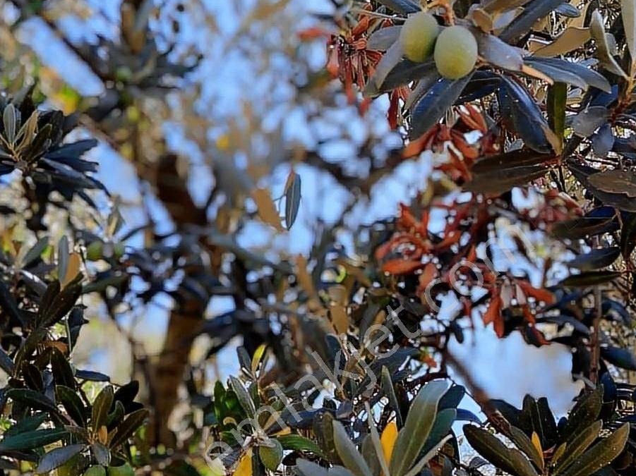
From the lens, the silvery-green leaf at (x=570, y=72) is about 0.662 m away.
The camera is separated from point (x=20, y=125) by 0.917 m.
The distance separating point (x=267, y=414) and the silvery-green leaf at (x=570, y=72) is roughly 0.252 m.
